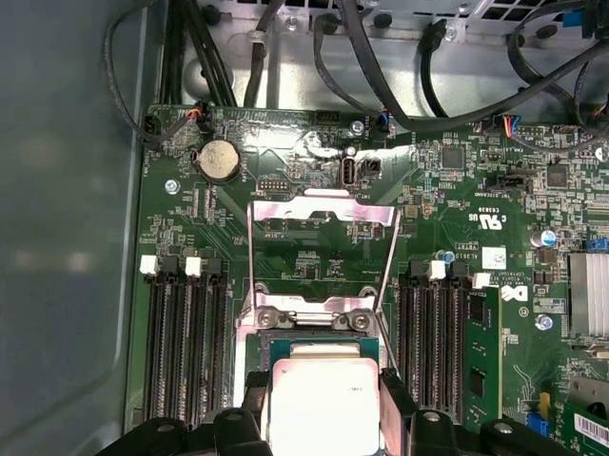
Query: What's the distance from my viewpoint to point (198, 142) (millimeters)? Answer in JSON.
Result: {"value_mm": 196}
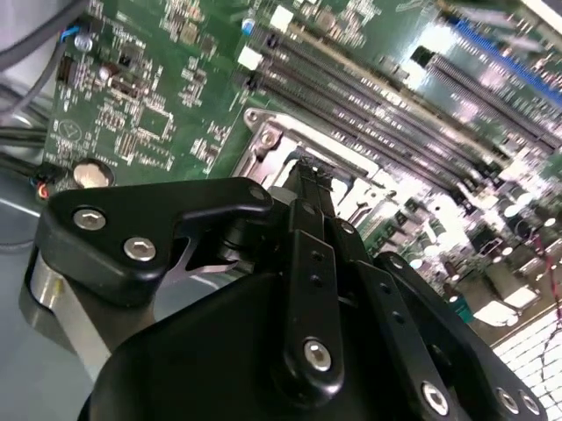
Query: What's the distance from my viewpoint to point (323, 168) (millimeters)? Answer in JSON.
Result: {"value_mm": 196}
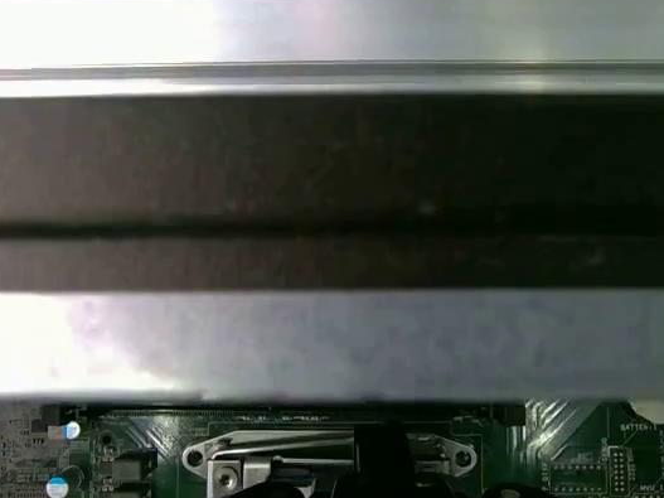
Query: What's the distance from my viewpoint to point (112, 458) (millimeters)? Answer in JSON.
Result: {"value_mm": 178}
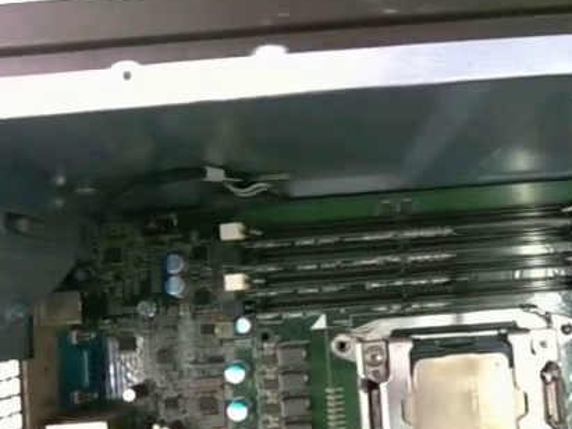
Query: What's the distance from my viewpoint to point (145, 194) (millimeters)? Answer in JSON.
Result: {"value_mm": 209}
